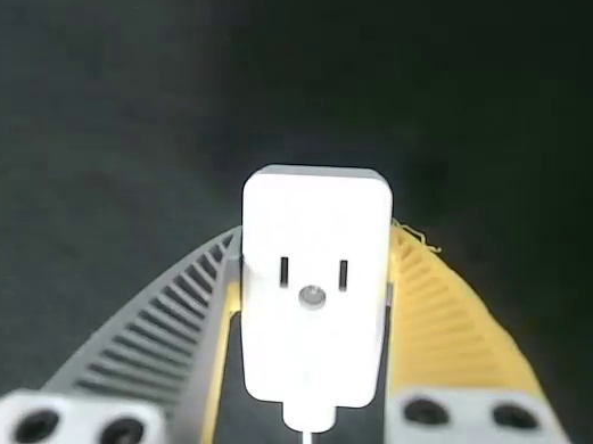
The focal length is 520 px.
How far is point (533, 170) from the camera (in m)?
0.12
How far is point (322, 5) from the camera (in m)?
0.11
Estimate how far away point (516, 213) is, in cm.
12.5
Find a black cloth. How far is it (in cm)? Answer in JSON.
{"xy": [141, 51], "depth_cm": 11.6}
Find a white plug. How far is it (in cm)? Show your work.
Location: (316, 222)
Edge pixels: (243, 297), (385, 304)
Apparent span = √((385 - 243)² + (304 - 297)²) = 142 px
Real span ≈ 3.0 cm
Distance from the camera = focal length × real span / apparent span = 520 × 3.0 / 142 = 11.0 cm
